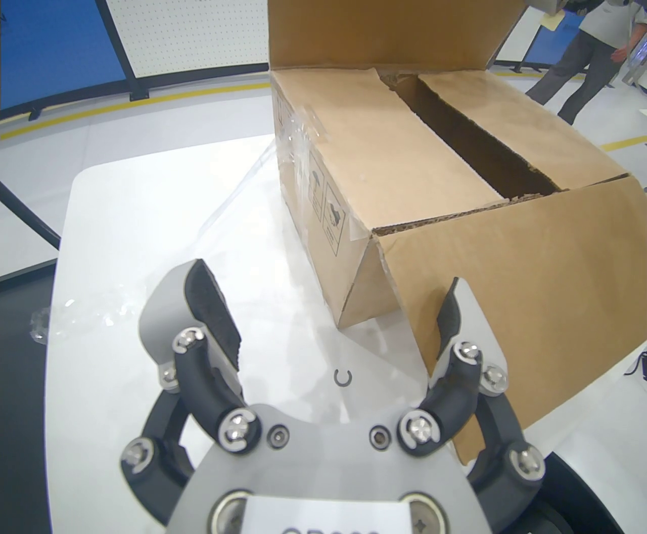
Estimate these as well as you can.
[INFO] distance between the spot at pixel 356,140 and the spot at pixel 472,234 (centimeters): 11.0
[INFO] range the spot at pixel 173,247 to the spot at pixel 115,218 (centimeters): 10.5
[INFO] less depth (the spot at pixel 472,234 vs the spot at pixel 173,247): spot at pixel 472,234
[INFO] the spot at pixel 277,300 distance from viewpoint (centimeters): 28.0
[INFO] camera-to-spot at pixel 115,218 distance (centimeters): 31.9
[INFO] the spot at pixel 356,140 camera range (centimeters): 18.4
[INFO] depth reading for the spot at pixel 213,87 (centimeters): 185.8
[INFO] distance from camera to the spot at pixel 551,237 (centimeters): 15.6
